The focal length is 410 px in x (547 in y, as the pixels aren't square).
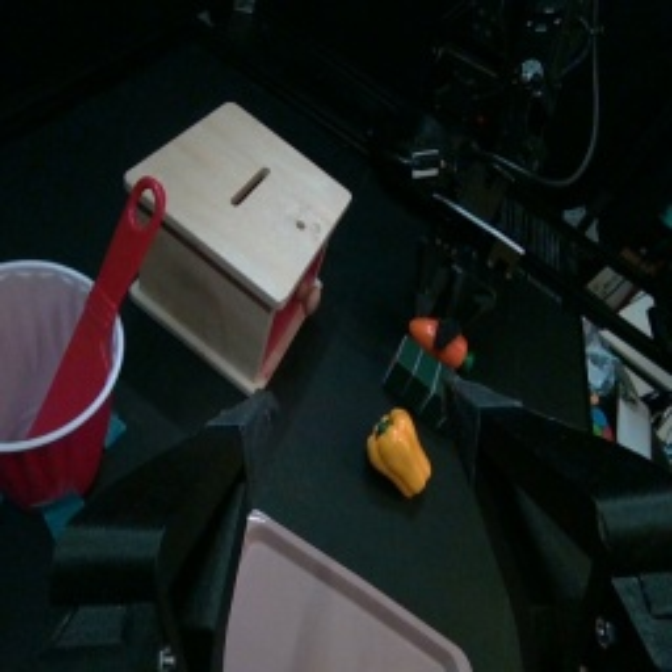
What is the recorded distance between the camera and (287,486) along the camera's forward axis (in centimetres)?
37.3

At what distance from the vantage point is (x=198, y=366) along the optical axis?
1.302 feet

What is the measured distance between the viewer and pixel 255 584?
32.2 cm

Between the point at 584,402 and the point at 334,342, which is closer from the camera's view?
the point at 334,342

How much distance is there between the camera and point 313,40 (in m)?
0.821

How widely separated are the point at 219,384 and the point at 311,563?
5.98 inches

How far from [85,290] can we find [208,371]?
0.147m

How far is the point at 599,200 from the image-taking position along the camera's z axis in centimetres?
83.6

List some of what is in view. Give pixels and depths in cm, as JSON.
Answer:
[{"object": "pink tray", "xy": [329, 612], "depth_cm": 33.1}, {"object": "red cup", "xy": [53, 381], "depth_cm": 27.9}, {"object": "wooden box", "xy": [237, 224], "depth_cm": 33.7}, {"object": "red spoon", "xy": [101, 303], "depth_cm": 25.4}]

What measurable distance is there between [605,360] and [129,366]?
3.645ft

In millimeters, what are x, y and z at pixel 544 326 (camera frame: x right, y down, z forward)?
(329, -15, 649)

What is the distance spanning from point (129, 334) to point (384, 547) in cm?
28.1

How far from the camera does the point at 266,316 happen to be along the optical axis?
340 mm

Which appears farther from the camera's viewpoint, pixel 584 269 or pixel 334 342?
pixel 584 269

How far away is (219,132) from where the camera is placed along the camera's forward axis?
15.19 inches

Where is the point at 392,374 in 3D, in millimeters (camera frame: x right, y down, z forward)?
(61, 28, 451)

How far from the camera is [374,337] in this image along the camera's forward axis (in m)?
0.500
